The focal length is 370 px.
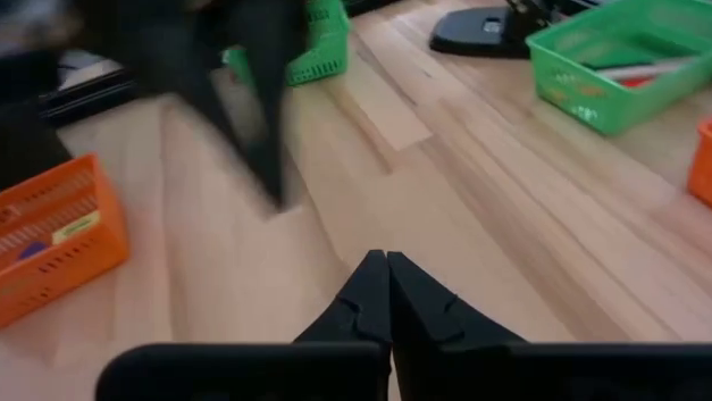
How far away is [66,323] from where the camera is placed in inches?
11.76

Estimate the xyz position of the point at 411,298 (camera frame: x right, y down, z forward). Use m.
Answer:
(0.011, 0.020, 0.076)

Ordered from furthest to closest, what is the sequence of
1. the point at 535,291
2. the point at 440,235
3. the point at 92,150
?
the point at 92,150 → the point at 440,235 → the point at 535,291

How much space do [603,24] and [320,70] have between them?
30.8 cm

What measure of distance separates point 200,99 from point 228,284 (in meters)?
0.220

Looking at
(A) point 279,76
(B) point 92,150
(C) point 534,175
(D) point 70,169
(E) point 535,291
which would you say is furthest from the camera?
(B) point 92,150

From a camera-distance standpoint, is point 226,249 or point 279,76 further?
point 226,249

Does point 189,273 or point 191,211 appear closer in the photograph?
point 189,273

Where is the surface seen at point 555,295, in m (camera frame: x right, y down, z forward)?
(0.133, 0.064, 0.245)

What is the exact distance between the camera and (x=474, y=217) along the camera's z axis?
297 mm

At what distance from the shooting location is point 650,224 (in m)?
0.266

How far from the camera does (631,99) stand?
0.927 feet

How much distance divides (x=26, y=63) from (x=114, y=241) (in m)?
0.222

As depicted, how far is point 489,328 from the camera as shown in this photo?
2.48 inches

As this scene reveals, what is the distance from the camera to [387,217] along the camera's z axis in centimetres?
31.2

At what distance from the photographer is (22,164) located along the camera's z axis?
389mm

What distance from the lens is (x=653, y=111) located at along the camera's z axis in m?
0.326

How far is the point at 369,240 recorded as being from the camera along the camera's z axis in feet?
0.984

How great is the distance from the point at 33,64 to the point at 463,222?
0.269 metres

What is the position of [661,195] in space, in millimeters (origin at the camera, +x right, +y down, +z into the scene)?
(232, -3, 280)

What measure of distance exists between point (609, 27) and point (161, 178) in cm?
49.4

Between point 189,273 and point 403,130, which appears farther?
point 403,130

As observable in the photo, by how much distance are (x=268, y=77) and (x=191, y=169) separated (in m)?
0.325
